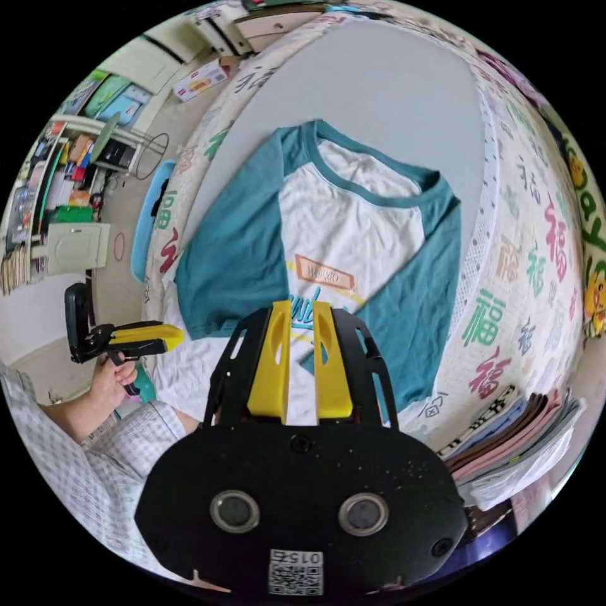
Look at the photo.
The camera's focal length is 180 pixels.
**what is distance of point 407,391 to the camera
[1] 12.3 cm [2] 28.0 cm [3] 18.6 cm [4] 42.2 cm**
2

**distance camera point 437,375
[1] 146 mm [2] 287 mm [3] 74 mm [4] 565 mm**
2

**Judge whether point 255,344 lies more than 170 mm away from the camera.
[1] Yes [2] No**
2

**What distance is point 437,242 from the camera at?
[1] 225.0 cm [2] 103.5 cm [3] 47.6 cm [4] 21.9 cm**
4

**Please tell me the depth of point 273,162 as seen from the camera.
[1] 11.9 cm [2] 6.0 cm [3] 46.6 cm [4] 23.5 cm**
4

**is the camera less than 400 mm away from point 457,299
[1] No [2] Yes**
2

